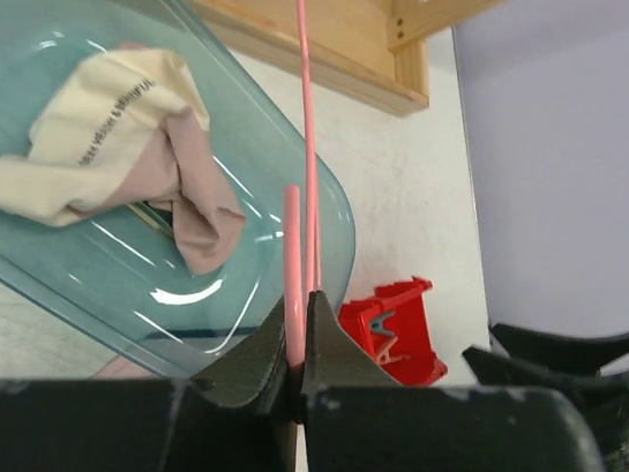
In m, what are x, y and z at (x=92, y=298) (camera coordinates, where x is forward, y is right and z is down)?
(0.363, -0.177, 0.050)

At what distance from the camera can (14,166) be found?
0.295 m

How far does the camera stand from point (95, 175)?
0.315m

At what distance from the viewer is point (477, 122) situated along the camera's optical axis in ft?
2.900

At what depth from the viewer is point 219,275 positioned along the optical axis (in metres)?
0.445

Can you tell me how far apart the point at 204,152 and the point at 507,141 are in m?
0.652

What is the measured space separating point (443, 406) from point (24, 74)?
413 mm

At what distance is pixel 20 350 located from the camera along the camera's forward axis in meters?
0.326

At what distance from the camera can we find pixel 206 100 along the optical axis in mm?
421

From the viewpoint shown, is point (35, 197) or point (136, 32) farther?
point (136, 32)

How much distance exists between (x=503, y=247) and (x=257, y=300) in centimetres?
57.3

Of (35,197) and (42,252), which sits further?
(42,252)

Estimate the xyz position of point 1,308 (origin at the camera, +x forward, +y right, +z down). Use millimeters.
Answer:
(322, -221, 52)

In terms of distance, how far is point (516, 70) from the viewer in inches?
32.46

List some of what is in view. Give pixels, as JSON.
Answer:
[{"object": "pink hanger", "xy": [304, 104]}]

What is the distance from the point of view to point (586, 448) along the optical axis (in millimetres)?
30

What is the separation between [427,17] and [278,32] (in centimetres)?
27.3

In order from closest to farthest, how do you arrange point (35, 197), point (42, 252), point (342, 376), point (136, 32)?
point (342, 376)
point (35, 197)
point (42, 252)
point (136, 32)
